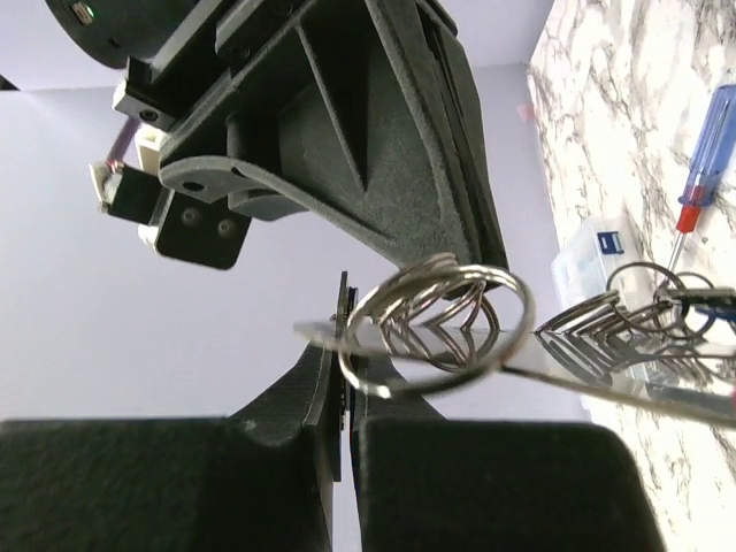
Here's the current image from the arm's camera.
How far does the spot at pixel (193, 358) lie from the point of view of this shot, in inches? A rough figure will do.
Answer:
About 27 in from the camera.
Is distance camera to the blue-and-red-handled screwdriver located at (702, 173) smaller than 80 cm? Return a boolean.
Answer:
true
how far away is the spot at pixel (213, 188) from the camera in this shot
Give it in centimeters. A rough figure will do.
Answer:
Depth: 16 cm.
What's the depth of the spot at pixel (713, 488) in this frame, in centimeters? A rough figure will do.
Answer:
40 cm, roughly.
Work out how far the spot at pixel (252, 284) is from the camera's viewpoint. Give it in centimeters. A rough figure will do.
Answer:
Roughly 71 cm from the viewpoint.
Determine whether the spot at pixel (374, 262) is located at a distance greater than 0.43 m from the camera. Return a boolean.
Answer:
true
